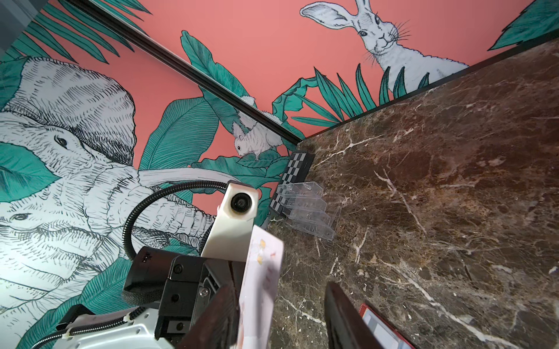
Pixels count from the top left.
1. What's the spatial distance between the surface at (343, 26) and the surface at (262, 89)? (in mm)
349
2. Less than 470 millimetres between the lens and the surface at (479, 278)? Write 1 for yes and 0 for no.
1
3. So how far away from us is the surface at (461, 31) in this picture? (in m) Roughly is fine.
0.33
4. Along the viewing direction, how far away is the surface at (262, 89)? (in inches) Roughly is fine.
28
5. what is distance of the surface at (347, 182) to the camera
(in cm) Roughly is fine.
51
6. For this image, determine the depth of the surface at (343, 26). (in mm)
408
